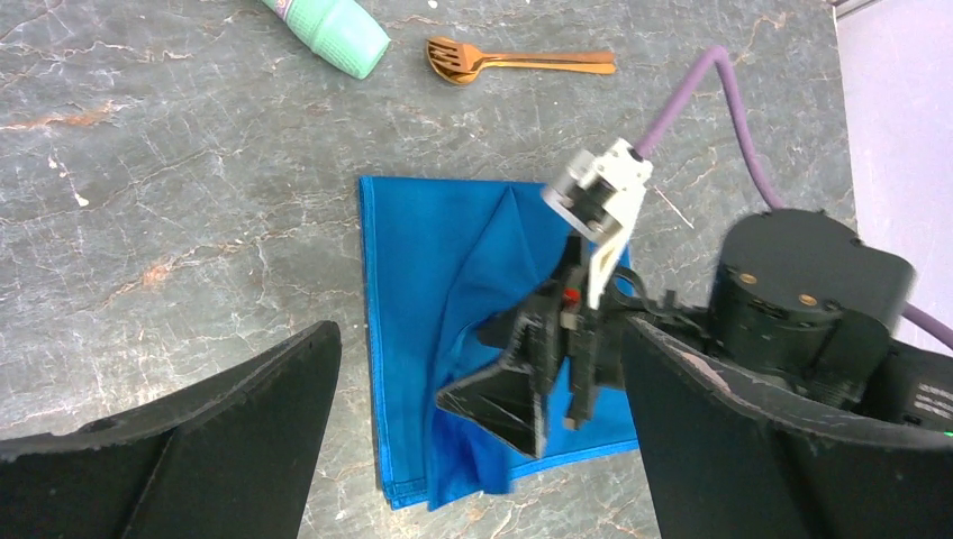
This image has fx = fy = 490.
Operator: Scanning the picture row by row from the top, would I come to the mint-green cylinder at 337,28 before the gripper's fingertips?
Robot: yes
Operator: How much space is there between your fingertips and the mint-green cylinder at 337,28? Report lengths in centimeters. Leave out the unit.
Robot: 26.3
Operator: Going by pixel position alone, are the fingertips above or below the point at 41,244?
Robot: below
